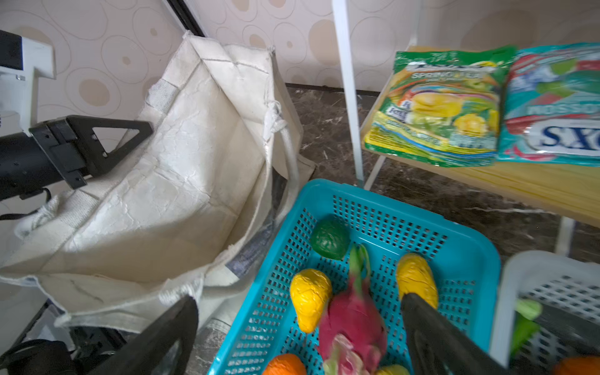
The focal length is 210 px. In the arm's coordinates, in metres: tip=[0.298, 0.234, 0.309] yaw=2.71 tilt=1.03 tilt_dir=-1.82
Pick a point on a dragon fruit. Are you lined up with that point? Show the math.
Dragon fruit: at (353, 335)
Going straight down, the gripper lands at: (345, 312)
Error right in the image: about 0.008 m
Error up in the image: about -0.022 m
Image right, in the arm's axes = (cos(yaw), sin(yaw)) = (cos(2.71), sin(2.71)) = (-0.908, 0.418)
Image up, in the arm's axes = (-sin(yaw), cos(yaw)) = (-0.418, -0.908)
Move = error right * image right + error up * image up = 0.008 * (-0.908, 0.418) + (-0.022) * (-0.418, -0.908) = (0.002, 0.023) m
New position = tip + move = (0.298, 0.234) + (0.002, 0.023) = (0.300, 0.257) m
Distance to move = sqrt(0.002^2 + 0.023^2) = 0.023 m
Lined up (within 0.02 m)? 0.023 >= 0.02, so no
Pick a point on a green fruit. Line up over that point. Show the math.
Green fruit: at (330, 238)
Going straight down, the gripper lands at: (345, 312)
Error right in the image: about -0.015 m
Error up in the image: about 0.097 m
Image right, in the arm's axes = (cos(yaw), sin(yaw)) = (cos(2.71), sin(2.71)) = (-0.908, 0.418)
Image up, in the arm's axes = (-sin(yaw), cos(yaw)) = (-0.418, -0.908)
Move = error right * image right + error up * image up = -0.015 * (-0.908, 0.418) + 0.097 * (-0.418, -0.908) = (-0.027, -0.094) m
New position = tip + move = (0.298, 0.234) + (-0.027, -0.094) = (0.271, 0.140) m
Distance to move = sqrt((-0.027)^2 + (-0.094)^2) = 0.098 m
Lined up before the move (within 0.02 m)? 0.098 >= 0.02, so no
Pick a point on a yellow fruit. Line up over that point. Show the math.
Yellow fruit: at (413, 271)
Going straight down, the gripper lands at: (345, 312)
Error right in the image: about 0.097 m
Error up in the image: about 0.047 m
Image right, in the arm's axes = (cos(yaw), sin(yaw)) = (cos(2.71), sin(2.71)) = (-0.908, 0.418)
Image up, in the arm's axes = (-sin(yaw), cos(yaw)) = (-0.418, -0.908)
Move = error right * image right + error up * image up = 0.097 * (-0.908, 0.418) + 0.047 * (-0.418, -0.908) = (-0.108, -0.002) m
New position = tip + move = (0.298, 0.234) + (-0.108, -0.002) = (0.190, 0.232) m
Distance to move = sqrt((-0.108)^2 + (-0.002)^2) = 0.108 m
Lined up before the move (within 0.02 m)? 0.108 >= 0.02, so no
